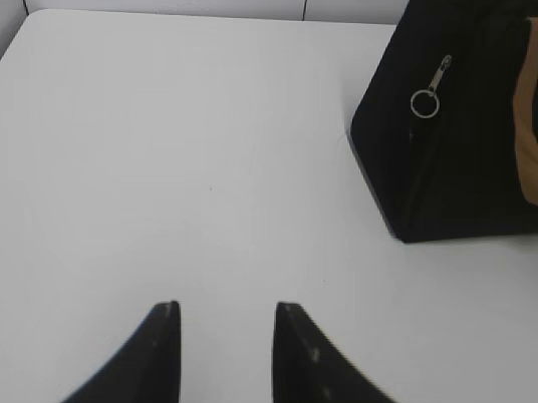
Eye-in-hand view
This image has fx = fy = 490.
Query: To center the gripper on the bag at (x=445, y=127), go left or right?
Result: It's right for the bag at (x=445, y=127).
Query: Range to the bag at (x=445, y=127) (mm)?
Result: Its depth is about 360 millimeters.
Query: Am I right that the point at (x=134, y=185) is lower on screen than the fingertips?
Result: No.
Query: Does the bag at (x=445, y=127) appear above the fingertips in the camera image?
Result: Yes.
